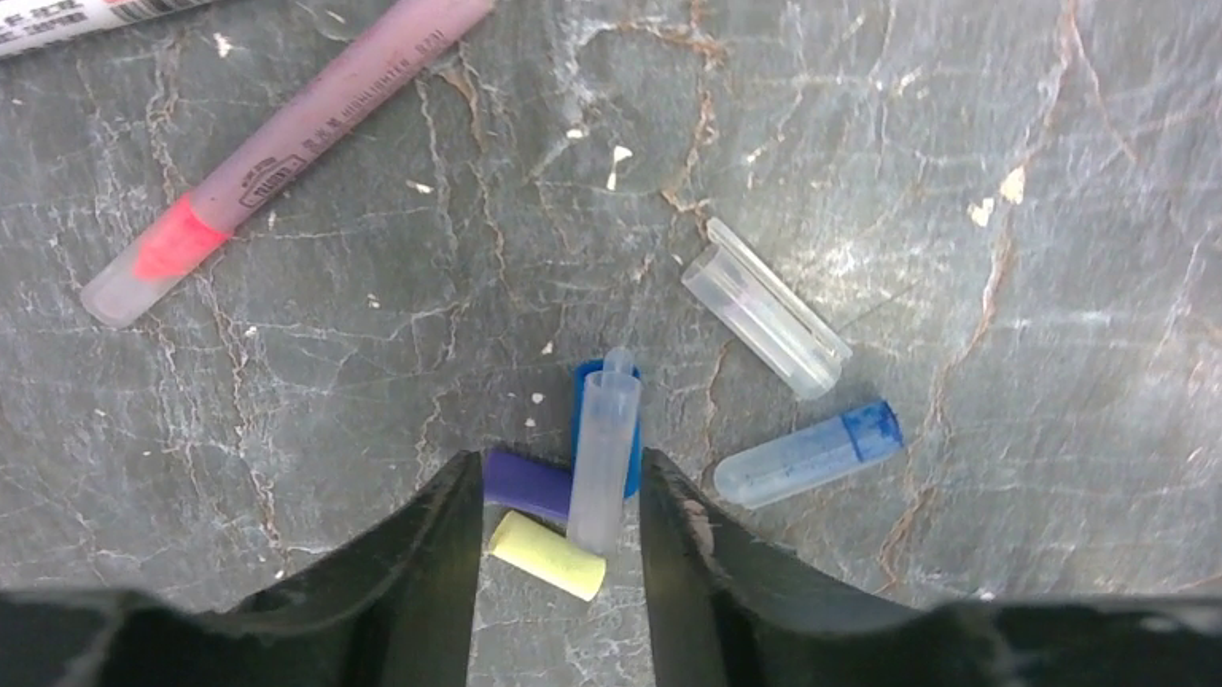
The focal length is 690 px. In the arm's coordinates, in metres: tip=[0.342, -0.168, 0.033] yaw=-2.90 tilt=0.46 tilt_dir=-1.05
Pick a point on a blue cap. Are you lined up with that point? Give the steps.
Blue cap: pixel (594, 364)
Spot straight below the gripper: (573, 416)
Gap right in the image ≈ 0.005 m
Gap up in the image ≈ 0.013 m
Image right, in the arm's axes = (cos(yaw), sin(yaw)) = (cos(-2.90), sin(-2.90)) = (-0.971, -0.239)
Image up, in the arm's axes = (-sin(yaw), cos(yaw)) = (0.239, -0.971)
Move = gap right · image right + gap up · image up = 0.005 · (-0.971, -0.239) + 0.013 · (0.239, -0.971) = (-0.002, -0.014) m
Target = tip + move = (0.342, -0.168) + (-0.002, -0.014) = (0.340, -0.182) m
Distance to move = √((-0.002)² + (-0.014)²) = 0.014 m
Lined up (within 0.02 m)? 0.014 < 0.02, so yes
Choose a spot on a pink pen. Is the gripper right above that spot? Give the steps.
Pink pen: pixel (199, 221)
Spot straight below the gripper: (573, 416)
Gap right in the image ≈ -0.078 m
Gap up in the image ≈ 0.049 m
Image right, in the arm's axes = (cos(yaw), sin(yaw)) = (cos(-2.90), sin(-2.90)) = (-0.971, -0.239)
Image up, in the arm's axes = (-sin(yaw), cos(yaw)) = (0.239, -0.971)
Move = gap right · image right + gap up · image up = -0.078 · (-0.971, -0.239) + 0.049 · (0.239, -0.971) = (0.087, -0.029) m
Target = tip + move = (0.342, -0.168) + (0.087, -0.029) = (0.429, -0.197) m
Distance to move = √(0.087² + (-0.029)²) = 0.092 m
Lined up (within 0.02 m)? 0.092 ≥ 0.02, so no
